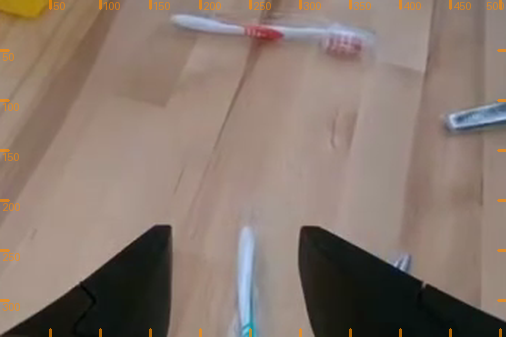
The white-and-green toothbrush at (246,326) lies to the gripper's right.
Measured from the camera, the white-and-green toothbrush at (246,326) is 27.0 centimeters away.
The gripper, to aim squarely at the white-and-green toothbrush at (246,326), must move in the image down.
